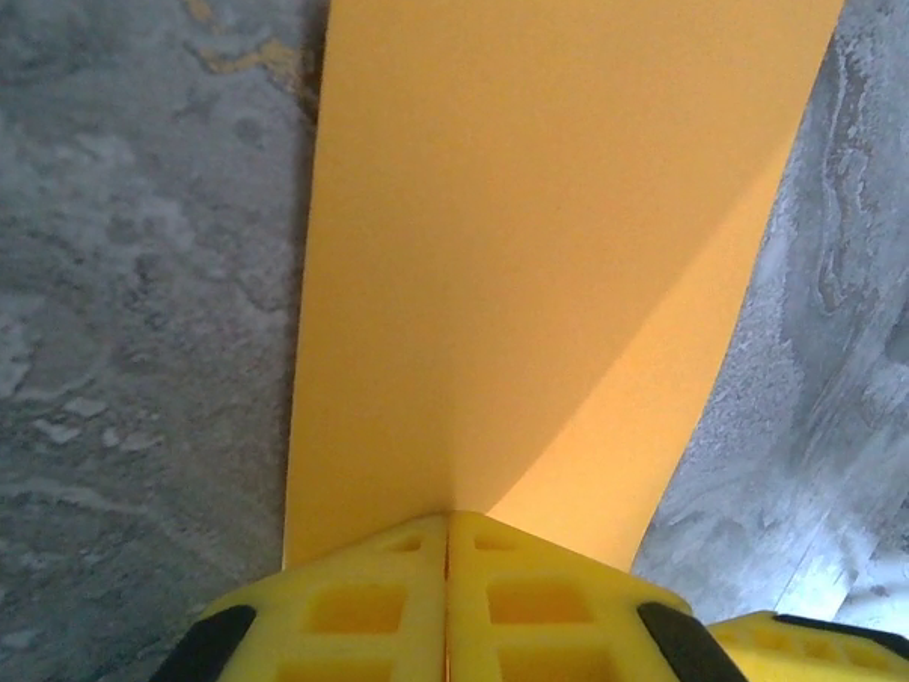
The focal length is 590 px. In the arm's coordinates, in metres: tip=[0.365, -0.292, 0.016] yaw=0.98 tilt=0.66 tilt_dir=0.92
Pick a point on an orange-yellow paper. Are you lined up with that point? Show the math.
Orange-yellow paper: pixel (555, 136)
Where the gripper would land, going straight down: (440, 542)
Error right in the picture ~ 0.016 m
Error up in the picture ~ 0.061 m
Picture right, in the arm's axes = (cos(yaw), sin(yaw)) = (cos(0.98), sin(0.98)) = (0.557, 0.830)
Picture up, in the arm's axes = (-sin(yaw), cos(yaw)) = (-0.830, 0.557)
Move = error right * picture right + error up * picture up = 0.016 * (0.557, 0.830) + 0.061 * (-0.830, 0.557) = (-0.042, 0.047) m
New position = tip + move = (0.365, -0.292) + (-0.042, 0.047) = (0.323, -0.245) m
Distance to move = sqrt((-0.042)**2 + 0.047**2) = 0.063 m
Lined up (within 0.02 m)? 0.063 >= 0.02, so no
